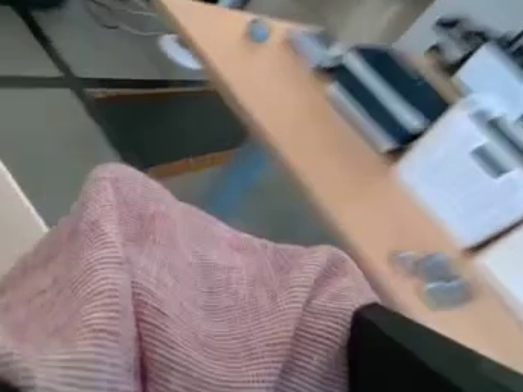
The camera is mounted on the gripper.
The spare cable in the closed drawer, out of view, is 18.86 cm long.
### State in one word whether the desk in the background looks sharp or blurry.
Blurry

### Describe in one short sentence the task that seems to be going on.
A pink striped cloth or garment seems to be being handled.

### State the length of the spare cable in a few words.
18.86 cm

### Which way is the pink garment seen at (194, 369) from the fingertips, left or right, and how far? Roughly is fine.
10 millimetres left

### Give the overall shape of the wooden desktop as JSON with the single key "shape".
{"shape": "long rectangle"}

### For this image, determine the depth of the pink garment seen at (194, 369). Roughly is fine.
87 millimetres

